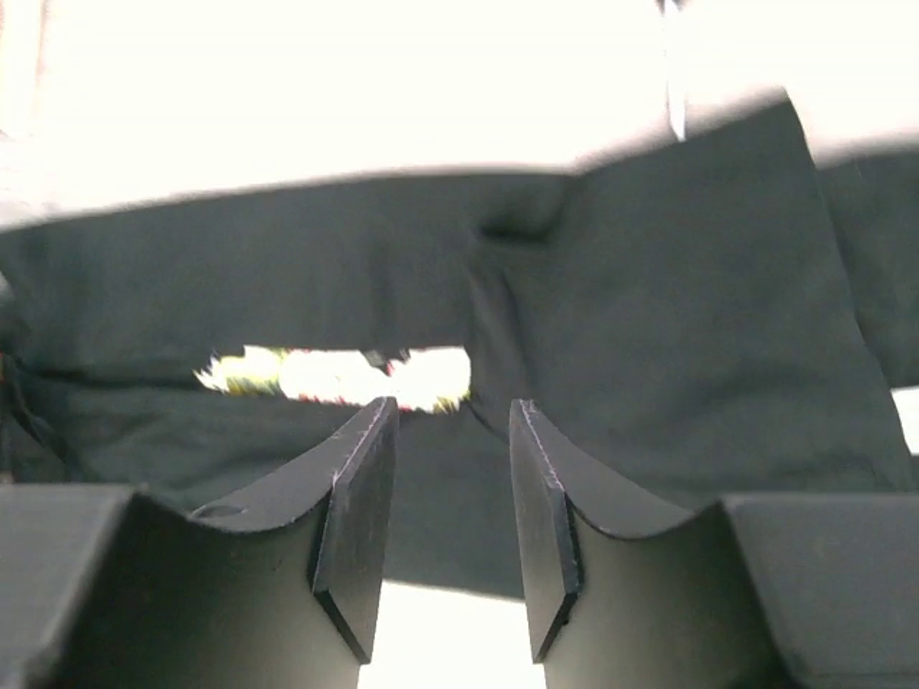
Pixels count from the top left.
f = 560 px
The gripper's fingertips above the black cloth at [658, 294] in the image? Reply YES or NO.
NO.
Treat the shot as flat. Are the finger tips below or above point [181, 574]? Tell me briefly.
The finger tips appear above point [181, 574] in the shot.
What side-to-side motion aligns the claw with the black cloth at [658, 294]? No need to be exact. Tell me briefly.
Maybe 11cm to the right.
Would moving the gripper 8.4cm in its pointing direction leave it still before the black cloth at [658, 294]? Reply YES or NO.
YES
